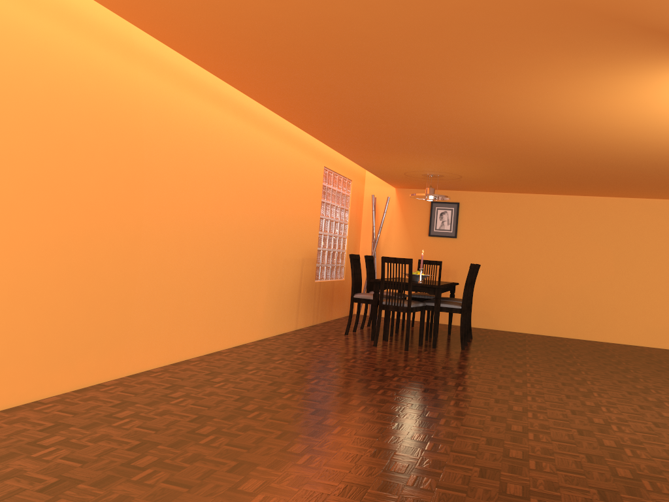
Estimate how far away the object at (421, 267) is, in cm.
616.8
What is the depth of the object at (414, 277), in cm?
590.0
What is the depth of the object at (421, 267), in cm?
562.7
